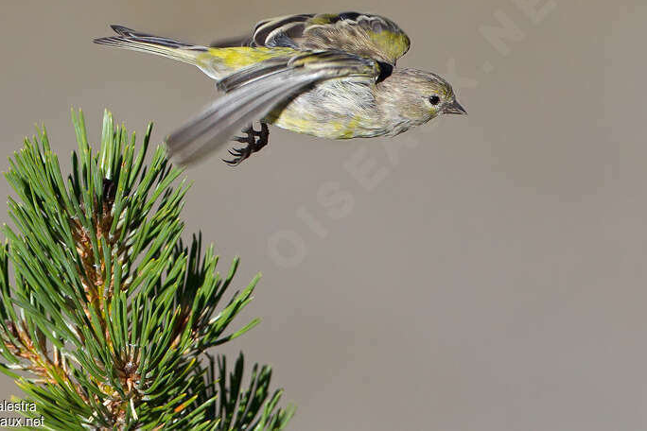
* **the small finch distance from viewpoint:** 0.367 meters
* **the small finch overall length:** 0.113 meters
